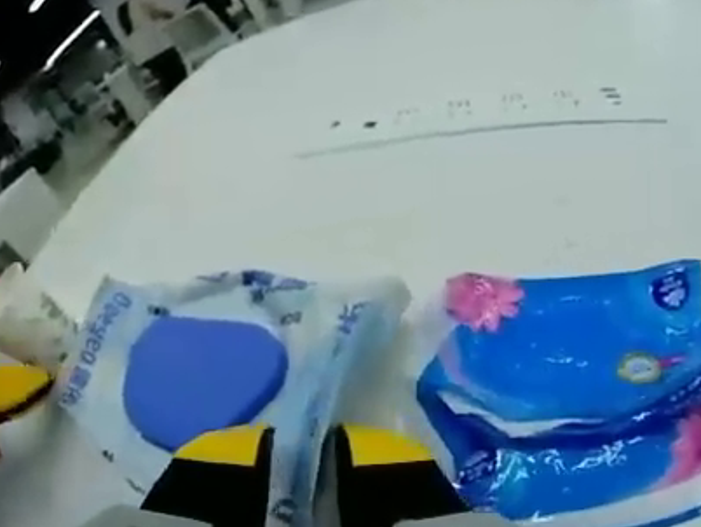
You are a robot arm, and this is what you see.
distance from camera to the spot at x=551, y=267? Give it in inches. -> 6.1 inches
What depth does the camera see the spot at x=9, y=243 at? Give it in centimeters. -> 116.9 centimeters
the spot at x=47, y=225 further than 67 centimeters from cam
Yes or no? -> yes
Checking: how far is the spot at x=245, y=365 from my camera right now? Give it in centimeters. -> 16.0 centimeters
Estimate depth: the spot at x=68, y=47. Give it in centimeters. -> 302.7 centimeters
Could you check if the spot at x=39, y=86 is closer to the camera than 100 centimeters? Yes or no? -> no
